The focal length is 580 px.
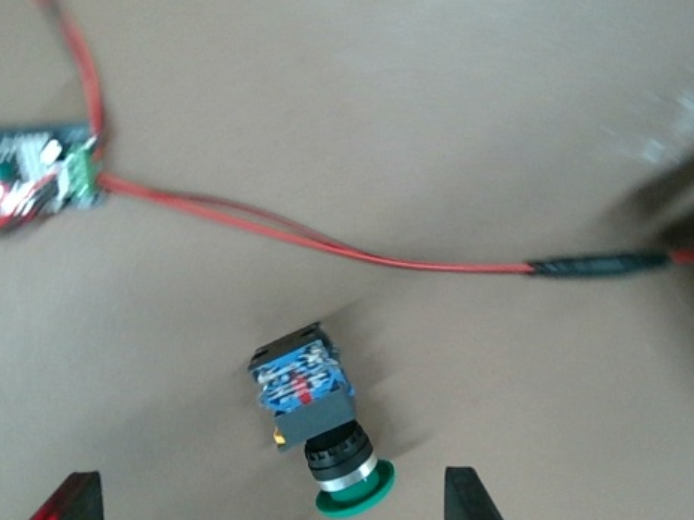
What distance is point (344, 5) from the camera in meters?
0.240

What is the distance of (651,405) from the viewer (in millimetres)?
278

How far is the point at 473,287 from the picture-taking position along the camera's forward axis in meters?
0.264

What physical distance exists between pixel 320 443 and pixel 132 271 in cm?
11.3

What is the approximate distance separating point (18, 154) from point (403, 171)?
162 mm

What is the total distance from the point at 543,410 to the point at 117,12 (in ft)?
0.849

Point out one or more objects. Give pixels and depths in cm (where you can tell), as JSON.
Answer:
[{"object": "green-capped button", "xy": [317, 414], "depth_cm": 24.2}, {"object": "red wire", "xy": [280, 235]}]

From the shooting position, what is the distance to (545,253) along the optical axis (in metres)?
0.263

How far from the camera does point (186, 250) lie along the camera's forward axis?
0.836 feet

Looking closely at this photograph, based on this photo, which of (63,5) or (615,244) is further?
(615,244)

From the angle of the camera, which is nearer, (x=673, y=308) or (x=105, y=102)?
(x=105, y=102)

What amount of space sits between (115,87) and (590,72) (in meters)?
0.201

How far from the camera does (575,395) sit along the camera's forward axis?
0.903 ft

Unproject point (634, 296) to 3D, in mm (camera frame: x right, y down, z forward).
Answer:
(130, 17, 268)

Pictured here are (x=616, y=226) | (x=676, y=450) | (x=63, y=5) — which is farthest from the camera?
(x=676, y=450)

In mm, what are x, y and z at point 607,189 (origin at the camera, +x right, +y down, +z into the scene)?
(113, -31, 258)

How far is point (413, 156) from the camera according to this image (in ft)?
0.828

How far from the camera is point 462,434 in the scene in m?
0.277
